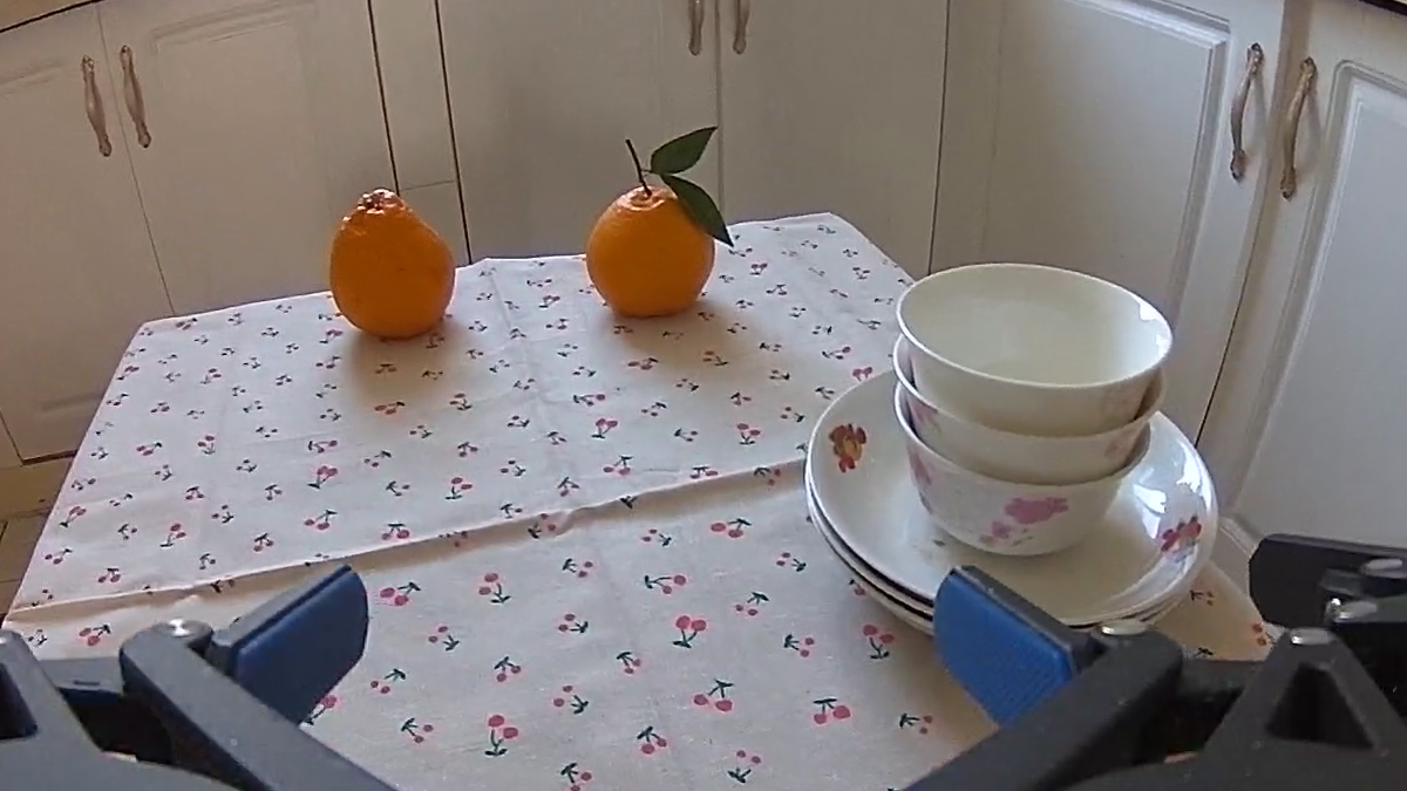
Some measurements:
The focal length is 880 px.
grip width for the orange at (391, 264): 8.9 cm.
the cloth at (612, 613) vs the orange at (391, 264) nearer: The cloth.
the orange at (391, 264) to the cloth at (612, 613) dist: 27.9 cm.
